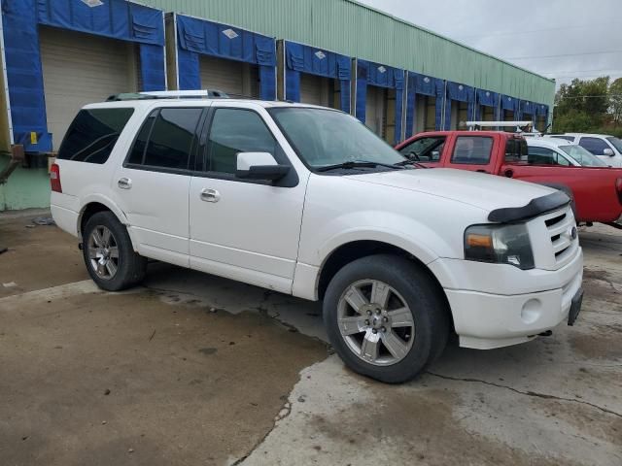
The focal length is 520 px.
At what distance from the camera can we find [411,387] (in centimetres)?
338

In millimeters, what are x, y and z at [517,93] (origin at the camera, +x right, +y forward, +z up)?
(14210, 35688, 9596)

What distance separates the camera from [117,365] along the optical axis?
3672 millimetres

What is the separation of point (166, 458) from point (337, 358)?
4.98 feet

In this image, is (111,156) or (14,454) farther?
(111,156)

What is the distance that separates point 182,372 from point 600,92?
223 ft

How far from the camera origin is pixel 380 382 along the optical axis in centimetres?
344

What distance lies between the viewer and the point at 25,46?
9.62 meters

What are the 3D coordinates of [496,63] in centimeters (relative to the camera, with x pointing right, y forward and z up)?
(1145, 3206, 1048)

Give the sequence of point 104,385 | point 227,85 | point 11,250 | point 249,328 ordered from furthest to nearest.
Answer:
point 227,85
point 11,250
point 249,328
point 104,385

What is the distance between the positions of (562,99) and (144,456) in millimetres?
70049

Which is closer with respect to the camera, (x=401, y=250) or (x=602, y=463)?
(x=602, y=463)

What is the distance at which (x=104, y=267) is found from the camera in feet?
17.5

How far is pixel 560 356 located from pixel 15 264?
6.10 meters

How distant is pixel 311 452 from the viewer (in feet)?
8.88

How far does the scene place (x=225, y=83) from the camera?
15750 mm

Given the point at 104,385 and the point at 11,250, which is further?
the point at 11,250

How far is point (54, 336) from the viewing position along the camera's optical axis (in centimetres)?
416

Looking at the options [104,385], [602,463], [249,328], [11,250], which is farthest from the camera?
[11,250]

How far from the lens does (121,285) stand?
5.20m

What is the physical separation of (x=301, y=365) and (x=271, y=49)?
13.5m

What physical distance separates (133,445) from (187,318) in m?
1.87

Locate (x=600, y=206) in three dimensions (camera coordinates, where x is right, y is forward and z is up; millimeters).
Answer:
(3965, 7113, 367)
